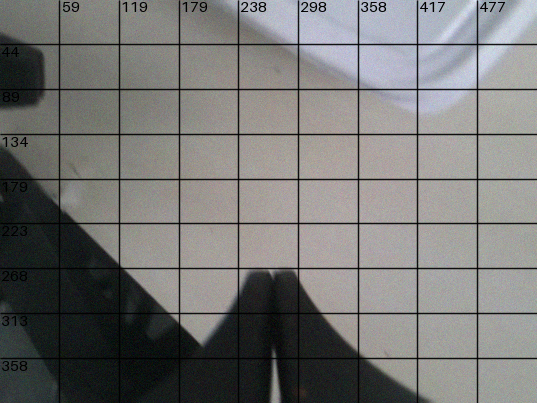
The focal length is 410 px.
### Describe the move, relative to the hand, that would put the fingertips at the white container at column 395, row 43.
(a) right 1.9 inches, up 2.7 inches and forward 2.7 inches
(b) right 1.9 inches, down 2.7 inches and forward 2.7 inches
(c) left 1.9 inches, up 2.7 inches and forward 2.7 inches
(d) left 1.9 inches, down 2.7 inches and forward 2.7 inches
a

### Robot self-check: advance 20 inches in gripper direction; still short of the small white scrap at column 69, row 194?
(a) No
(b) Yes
a

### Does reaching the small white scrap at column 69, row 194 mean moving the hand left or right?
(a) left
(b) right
a

